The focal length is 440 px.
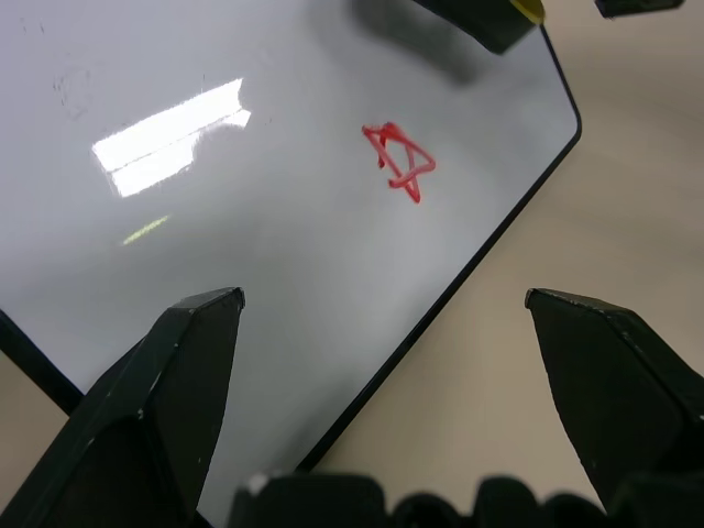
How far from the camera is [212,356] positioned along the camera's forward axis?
82mm

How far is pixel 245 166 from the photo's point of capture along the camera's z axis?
139 mm

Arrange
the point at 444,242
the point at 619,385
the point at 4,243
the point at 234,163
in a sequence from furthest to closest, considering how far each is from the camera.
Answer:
the point at 444,242, the point at 234,163, the point at 4,243, the point at 619,385

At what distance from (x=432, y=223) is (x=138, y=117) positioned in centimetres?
11.7

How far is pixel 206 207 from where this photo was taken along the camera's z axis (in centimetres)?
13.1

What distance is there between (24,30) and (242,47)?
0.06 meters

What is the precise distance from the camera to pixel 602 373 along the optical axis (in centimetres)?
7.6

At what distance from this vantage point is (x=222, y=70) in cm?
13.7

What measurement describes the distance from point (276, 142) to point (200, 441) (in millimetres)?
102

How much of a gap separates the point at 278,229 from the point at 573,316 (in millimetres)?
92

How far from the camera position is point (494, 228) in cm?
21.1

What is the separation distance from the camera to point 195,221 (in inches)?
5.04

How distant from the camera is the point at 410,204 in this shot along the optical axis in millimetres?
179

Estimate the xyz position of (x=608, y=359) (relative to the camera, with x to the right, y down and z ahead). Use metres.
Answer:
(0.045, 0.016, 0.074)

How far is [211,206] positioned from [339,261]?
48 millimetres

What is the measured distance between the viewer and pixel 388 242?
0.17 meters

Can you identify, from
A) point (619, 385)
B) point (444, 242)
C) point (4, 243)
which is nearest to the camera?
point (619, 385)

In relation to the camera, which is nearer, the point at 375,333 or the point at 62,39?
the point at 62,39

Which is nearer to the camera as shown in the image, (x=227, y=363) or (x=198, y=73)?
(x=227, y=363)

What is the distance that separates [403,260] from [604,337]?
0.335 ft

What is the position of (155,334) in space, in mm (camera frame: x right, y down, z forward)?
(-33, 12, 72)

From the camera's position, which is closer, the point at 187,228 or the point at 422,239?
the point at 187,228

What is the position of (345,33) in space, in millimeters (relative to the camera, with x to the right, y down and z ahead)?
(-2, -90, 166)
